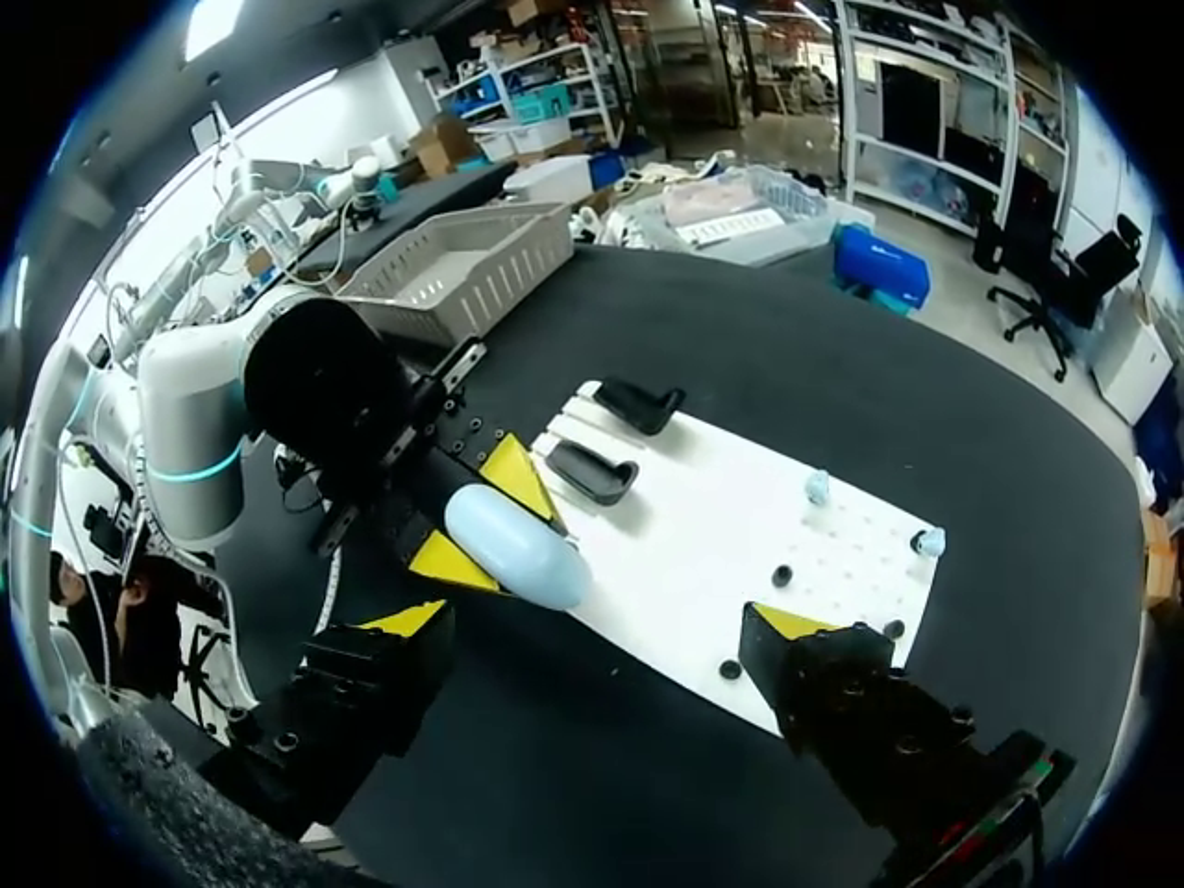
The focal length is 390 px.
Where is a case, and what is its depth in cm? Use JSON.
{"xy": [520, 544], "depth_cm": 11.1}
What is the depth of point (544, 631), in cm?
22.7
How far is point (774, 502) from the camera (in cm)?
22.8
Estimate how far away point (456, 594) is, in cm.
25.4
